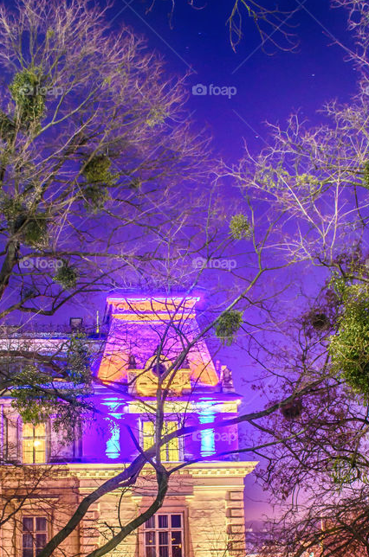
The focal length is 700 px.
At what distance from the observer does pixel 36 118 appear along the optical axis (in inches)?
447

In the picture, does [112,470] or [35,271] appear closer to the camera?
[35,271]

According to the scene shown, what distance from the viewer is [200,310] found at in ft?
40.3

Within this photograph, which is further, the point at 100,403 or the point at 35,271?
the point at 100,403

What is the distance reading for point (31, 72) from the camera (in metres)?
11.4

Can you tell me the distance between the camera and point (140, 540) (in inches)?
975

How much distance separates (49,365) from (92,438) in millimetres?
14748

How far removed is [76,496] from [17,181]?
16851 mm

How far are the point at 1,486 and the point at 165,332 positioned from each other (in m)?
12.9

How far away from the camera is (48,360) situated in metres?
11.6

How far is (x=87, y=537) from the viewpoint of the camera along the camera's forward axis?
965 inches

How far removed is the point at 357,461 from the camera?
1072 centimetres

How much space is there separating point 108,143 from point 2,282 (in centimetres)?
292

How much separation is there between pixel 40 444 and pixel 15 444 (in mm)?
1341

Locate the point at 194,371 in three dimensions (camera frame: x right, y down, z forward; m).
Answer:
(0.35, 3.30, 24.46)

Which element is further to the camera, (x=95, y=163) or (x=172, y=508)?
(x=172, y=508)

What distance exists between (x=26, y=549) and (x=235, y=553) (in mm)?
8170

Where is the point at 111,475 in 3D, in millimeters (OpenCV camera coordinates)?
(-2702, 7257, 24902)

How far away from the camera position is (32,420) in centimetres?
1208

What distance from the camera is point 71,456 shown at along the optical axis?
2543cm

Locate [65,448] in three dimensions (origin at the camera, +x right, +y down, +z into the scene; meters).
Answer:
(-4.52, 6.42, 25.60)
